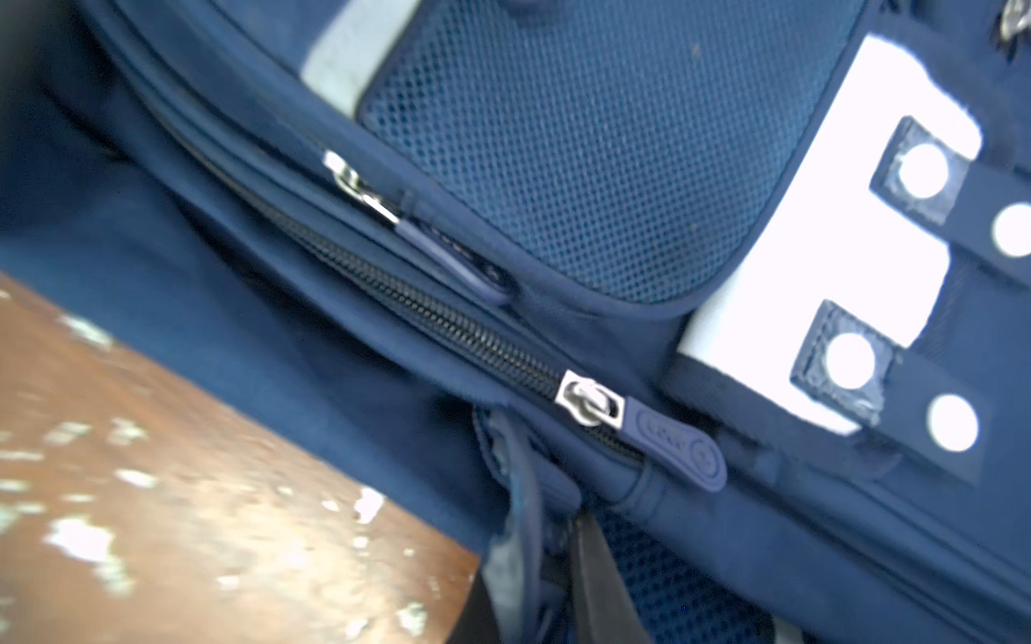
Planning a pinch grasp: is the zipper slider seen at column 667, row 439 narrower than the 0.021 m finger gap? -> yes
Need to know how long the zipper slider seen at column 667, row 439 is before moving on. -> 0.051 m
